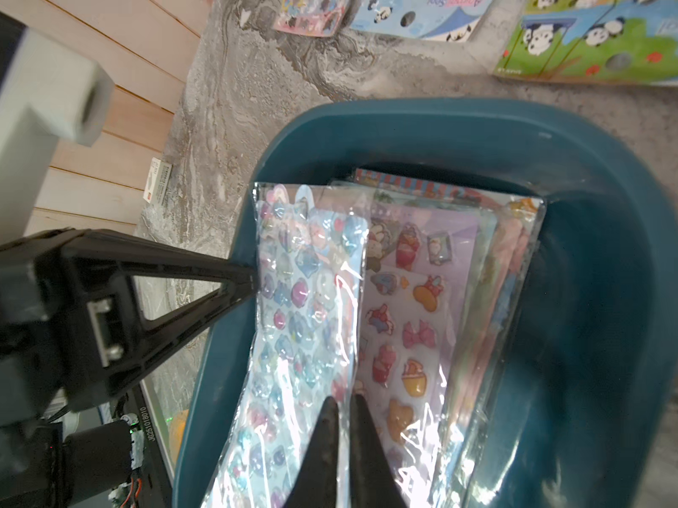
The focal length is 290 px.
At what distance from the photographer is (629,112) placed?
110 millimetres

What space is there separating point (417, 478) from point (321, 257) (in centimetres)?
9.2

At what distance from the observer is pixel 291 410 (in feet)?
0.416

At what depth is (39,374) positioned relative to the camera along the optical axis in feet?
0.329

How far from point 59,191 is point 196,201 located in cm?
27.3

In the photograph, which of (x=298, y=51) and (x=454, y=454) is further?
(x=298, y=51)

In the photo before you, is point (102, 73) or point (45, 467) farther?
point (45, 467)

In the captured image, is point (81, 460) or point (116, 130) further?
point (116, 130)

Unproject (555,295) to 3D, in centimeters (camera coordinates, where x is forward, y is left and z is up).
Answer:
(11.9, -9.3, -1.7)

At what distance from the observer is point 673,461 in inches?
3.77

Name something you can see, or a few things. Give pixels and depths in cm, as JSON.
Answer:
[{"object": "top sheet", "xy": [304, 307], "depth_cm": 13.1}]

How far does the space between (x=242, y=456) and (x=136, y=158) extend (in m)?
0.491

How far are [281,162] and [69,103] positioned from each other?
83mm

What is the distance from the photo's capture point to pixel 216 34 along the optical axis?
354mm

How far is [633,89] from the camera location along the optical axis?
4.32 inches

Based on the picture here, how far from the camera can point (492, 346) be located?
4.63 inches

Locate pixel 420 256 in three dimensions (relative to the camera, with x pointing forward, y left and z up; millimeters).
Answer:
(122, -35, -1)

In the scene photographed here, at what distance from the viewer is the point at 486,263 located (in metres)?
0.115
